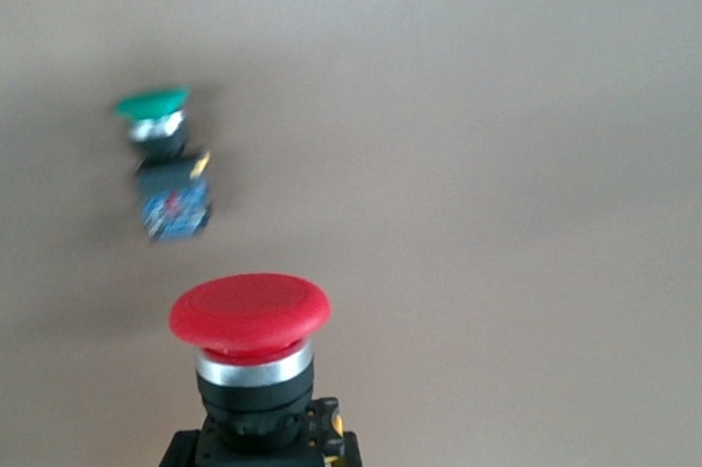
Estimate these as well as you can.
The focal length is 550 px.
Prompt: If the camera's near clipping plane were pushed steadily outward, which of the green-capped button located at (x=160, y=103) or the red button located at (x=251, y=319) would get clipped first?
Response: The red button.

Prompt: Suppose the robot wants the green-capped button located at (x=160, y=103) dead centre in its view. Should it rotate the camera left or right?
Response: Left.

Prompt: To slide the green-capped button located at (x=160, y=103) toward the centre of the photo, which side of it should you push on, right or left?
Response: Left.

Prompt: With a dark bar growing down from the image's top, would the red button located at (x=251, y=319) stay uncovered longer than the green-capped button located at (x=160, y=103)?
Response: Yes.

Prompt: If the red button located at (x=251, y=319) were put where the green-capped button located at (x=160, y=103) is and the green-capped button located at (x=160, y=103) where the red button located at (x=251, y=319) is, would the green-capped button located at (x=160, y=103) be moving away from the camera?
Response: No.

